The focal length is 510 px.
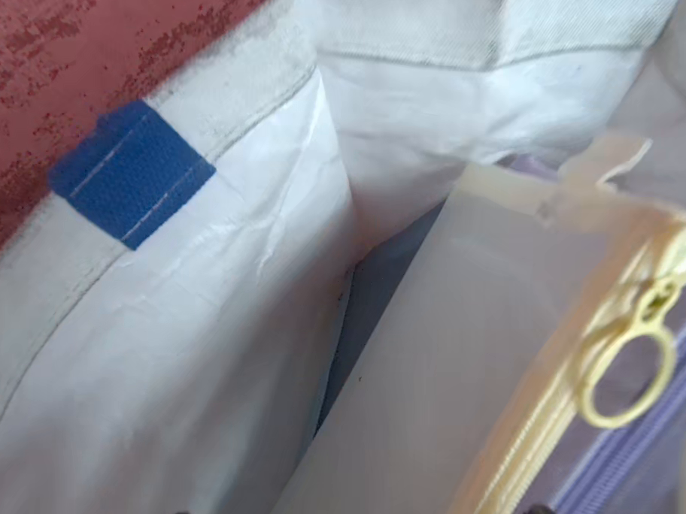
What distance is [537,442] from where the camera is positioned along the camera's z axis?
0.114 metres

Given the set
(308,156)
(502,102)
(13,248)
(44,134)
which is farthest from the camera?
(44,134)

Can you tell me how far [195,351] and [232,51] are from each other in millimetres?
121

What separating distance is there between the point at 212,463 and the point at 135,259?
0.375 feet

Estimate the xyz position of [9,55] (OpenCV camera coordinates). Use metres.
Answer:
(-0.167, -0.095, 0.258)

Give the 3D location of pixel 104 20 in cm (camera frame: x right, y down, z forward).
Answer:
(-13.2, -12.3, 28.3)

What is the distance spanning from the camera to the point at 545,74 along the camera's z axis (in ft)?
0.573

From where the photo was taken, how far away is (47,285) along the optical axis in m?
0.165

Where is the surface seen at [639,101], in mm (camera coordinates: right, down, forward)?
(103, -51, 170)

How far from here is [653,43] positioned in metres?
0.165

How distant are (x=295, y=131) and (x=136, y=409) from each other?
12.6 centimetres

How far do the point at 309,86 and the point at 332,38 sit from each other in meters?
0.019

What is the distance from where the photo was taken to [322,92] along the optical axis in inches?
7.40

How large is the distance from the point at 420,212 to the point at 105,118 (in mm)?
142

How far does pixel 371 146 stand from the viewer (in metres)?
0.211

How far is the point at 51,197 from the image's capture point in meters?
0.156

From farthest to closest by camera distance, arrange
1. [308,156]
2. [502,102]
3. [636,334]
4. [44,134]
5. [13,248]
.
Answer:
[44,134] > [308,156] > [502,102] > [13,248] > [636,334]

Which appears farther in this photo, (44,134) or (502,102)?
(44,134)

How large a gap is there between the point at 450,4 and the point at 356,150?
0.074 metres

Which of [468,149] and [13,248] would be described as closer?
[13,248]

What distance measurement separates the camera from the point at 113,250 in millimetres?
176

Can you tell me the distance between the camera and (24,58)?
26.4 cm

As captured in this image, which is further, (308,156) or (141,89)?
(141,89)
